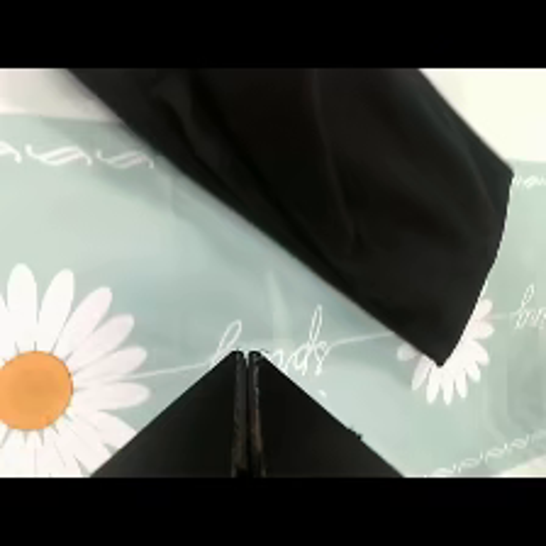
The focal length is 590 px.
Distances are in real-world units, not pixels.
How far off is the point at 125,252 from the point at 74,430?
96 millimetres

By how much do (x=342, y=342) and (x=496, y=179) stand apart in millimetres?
206

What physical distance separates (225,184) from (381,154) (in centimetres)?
12.8

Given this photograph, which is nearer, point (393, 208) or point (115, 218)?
point (115, 218)

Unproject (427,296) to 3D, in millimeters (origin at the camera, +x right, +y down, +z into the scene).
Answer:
(130, 10, 439)

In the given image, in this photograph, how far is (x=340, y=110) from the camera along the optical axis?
39.3 centimetres

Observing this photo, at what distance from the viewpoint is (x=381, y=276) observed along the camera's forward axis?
1.357ft

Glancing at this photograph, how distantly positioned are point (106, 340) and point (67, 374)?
0.026 metres

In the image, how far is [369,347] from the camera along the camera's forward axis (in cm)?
41.7

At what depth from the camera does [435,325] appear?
44.3 centimetres

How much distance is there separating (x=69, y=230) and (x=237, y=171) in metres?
0.108

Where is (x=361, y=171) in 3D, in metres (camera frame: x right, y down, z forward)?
(0.074, -0.076, 0.404)

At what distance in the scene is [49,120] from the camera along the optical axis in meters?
0.293

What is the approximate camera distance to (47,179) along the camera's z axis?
0.292 m

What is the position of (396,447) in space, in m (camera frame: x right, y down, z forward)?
(0.104, 0.121, 0.431)

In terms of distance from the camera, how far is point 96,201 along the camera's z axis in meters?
0.306

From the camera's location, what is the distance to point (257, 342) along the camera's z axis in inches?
14.27

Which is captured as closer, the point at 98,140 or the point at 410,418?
the point at 98,140

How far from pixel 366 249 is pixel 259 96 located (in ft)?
0.423

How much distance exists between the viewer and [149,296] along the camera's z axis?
1.059ft

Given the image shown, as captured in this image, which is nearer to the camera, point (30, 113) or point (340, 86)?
point (30, 113)
